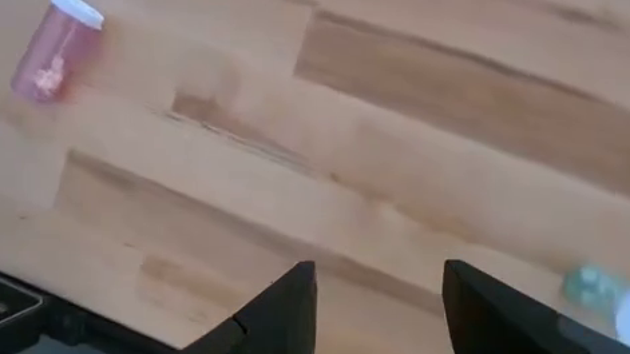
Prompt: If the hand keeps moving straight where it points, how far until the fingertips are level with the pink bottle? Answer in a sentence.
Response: The along-axis distance from the fingertips to the pink bottle works out to 180 mm.

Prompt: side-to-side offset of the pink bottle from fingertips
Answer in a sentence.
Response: The side offset from the fingertips to the pink bottle works out to 180 mm left.

